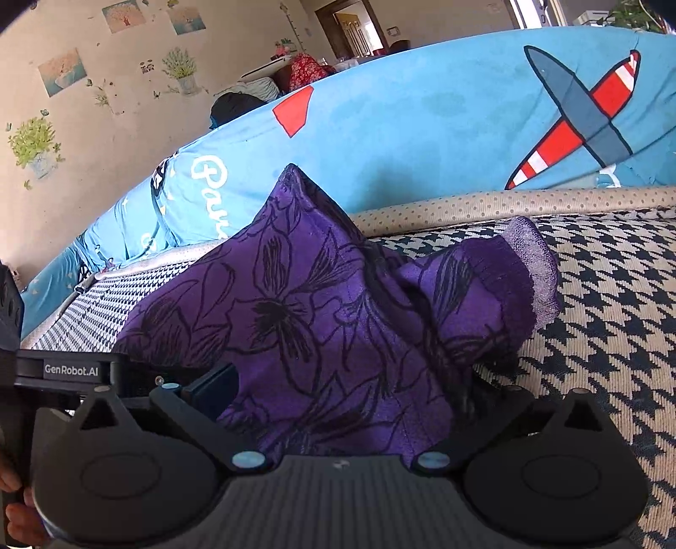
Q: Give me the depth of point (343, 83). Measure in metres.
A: about 0.283 m
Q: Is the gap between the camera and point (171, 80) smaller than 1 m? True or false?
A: false
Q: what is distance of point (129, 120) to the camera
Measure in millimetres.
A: about 1500 mm
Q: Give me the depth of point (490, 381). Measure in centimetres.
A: about 13.4 cm
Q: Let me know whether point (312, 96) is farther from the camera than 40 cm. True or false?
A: false
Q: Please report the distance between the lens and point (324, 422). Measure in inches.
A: about 4.6 in
